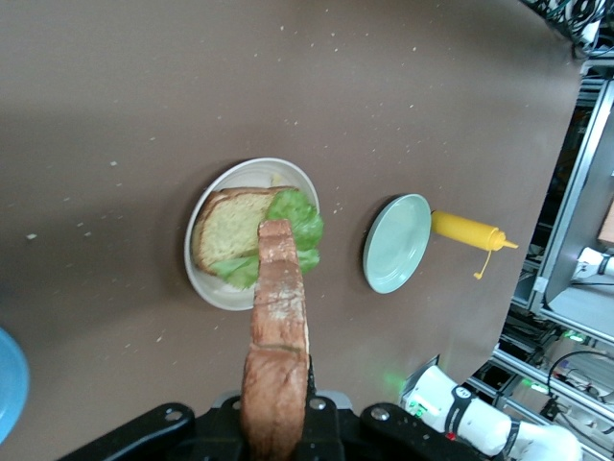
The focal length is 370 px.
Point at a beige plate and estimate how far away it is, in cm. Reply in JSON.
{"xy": [203, 287], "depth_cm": 44.3}
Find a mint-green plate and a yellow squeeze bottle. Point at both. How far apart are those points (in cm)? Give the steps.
Mint-green plate: at (395, 243), depth: about 72.7 cm
Yellow squeeze bottle: at (465, 231), depth: about 74.4 cm
Gap across the image: about 14.7 cm
Depth gap = 74.4 - 72.7 = 1.7 cm
Total distance = sqrt(gap across the image^2 + depth gap^2) = sqrt(14.7^2 + 1.7^2) = 14.8 cm
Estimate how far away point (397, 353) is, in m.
0.919
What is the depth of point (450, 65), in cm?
67.3
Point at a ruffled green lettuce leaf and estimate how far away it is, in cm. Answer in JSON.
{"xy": [298, 221], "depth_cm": 49.1}
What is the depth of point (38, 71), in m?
0.289
